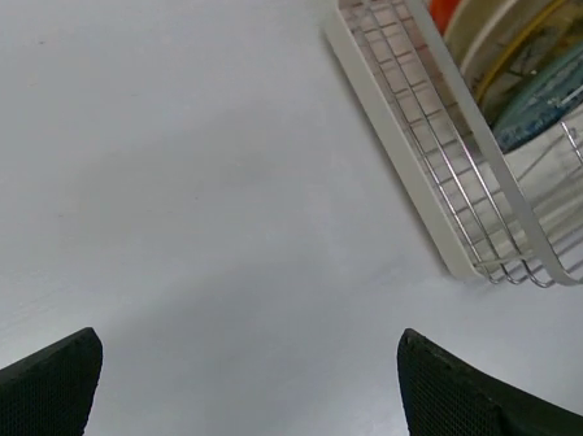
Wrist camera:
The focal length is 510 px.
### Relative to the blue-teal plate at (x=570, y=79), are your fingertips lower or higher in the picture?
lower

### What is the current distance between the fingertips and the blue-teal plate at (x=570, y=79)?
17.3 inches

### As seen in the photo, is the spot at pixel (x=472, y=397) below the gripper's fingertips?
yes

